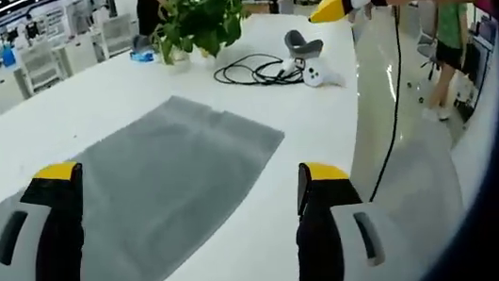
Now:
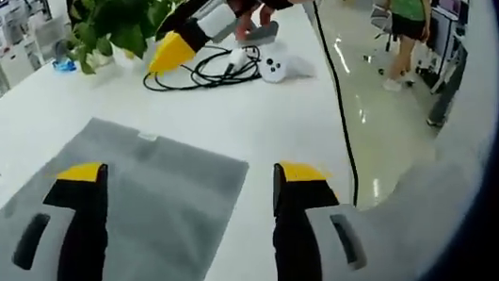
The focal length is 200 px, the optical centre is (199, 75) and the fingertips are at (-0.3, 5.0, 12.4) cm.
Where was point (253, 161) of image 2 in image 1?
[288, 134]
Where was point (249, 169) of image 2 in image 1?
[284, 138]
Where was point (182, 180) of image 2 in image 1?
[238, 140]
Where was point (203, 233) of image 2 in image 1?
[246, 174]
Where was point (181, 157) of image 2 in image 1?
[239, 125]
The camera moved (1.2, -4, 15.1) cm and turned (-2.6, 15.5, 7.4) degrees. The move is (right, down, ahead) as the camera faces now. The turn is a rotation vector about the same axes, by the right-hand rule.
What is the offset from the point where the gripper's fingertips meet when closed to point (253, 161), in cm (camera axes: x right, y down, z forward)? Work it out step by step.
In image 1: (288, 134)
Lens distortion: large, but it mostly cancels out here
With the camera's turn undone = (288, 134) rotated by (2.6, -15.5, -7.4) degrees = (234, 112)
Shift in y = 112 - 161 = -49 px
Pixels from centre = 112 - 75 = 37 px
Depth = (focal length * move down - pixels from centre * move ahead) / shift = (200 * (-4) - 37 * 15.1) / (-49) = (-800 - 558.7) / (-49) = -1358.7 / (-49) = 27.7 cm
Right of the camera ~ 8.3 cm
Down from the camera ~ 13.1 cm
From the fingertips = (right, down, depth) - fingertips = (8.3, 13.1, 27.7) - (-0.3, 5.0, 12.4) = (8.6, 8.1, 15.3) cm
Between the fingers? no
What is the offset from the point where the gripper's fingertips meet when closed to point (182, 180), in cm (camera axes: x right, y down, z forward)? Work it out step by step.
In image 1: (238, 140)
Lens distortion: too large to triangulate
Estimated depth ~ 25.7 cm
Right of the camera ~ -2.4 cm
Down from the camera ~ 15.0 cm
From the fingertips = (right, down, depth) - fingertips = (-2.4, 15.0, 25.7) - (-0.3, 5.0, 12.4) = (-2.1, 10.0, 13.3) cm
Between the fingers? no
